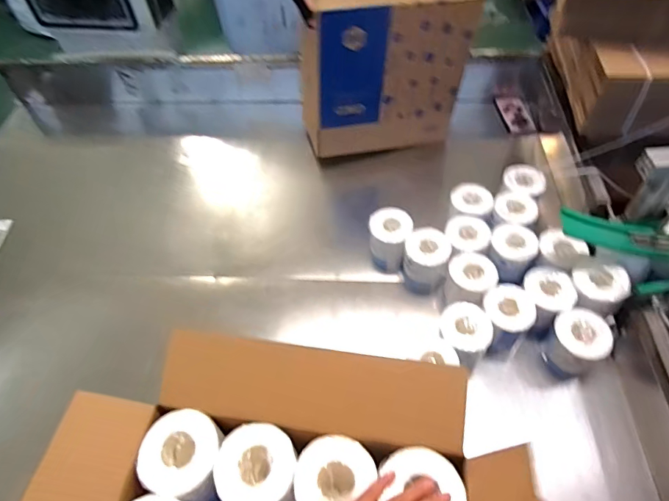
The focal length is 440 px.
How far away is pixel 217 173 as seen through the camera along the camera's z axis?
1.511 meters

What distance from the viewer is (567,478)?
808 mm

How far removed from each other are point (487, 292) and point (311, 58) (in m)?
0.724

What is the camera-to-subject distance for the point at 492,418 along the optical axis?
903 millimetres

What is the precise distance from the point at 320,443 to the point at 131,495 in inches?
9.33

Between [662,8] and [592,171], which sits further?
[592,171]

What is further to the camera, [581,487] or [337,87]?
[337,87]

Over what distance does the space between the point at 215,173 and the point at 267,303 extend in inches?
25.13

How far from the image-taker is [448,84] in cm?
121.4

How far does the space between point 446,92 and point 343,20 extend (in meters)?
0.378

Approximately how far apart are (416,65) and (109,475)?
3.572ft

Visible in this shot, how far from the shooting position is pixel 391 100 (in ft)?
4.009

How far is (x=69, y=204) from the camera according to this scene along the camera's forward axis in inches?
59.64

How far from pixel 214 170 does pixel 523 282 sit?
42.11 inches

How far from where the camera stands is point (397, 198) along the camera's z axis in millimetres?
1373

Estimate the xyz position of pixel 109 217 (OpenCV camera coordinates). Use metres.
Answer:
(-0.792, -0.118, 1.559)

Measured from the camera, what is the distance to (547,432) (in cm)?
86.1

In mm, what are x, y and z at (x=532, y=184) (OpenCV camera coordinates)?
(495, -165, 1102)

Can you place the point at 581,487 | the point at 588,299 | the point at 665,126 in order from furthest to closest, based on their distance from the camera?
the point at 665,126 > the point at 588,299 > the point at 581,487

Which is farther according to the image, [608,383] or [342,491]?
[608,383]

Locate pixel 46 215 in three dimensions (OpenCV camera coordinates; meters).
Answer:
(-0.963, -0.117, 1.480)

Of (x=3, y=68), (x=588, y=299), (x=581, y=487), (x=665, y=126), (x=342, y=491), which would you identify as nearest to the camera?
(x=342, y=491)

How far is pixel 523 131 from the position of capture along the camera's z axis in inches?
55.01
